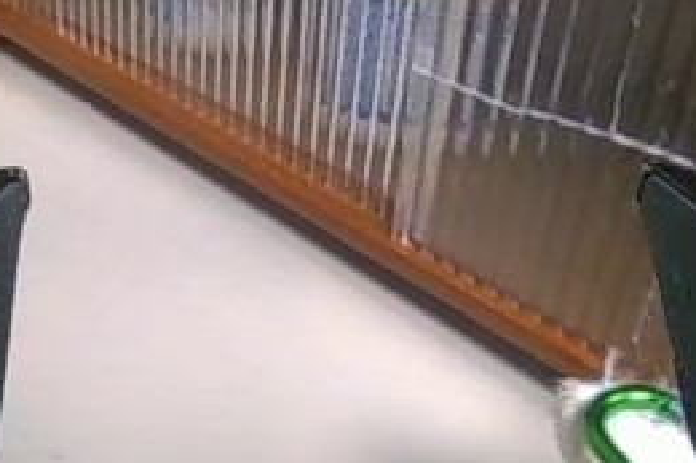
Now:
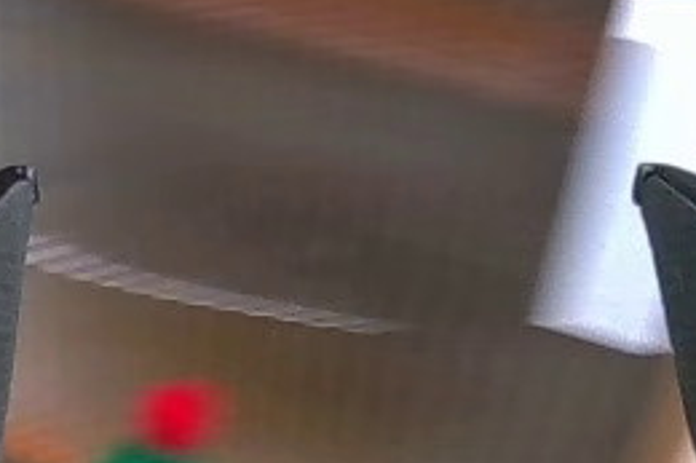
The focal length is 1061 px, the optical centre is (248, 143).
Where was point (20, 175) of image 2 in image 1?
on the gripper
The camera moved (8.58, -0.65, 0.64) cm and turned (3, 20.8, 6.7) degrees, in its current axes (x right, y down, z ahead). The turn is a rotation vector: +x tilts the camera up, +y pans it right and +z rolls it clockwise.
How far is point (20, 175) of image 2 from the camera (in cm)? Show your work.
In image 1: it moves with the camera, so can't triangulate
Depth: about 10.8 cm
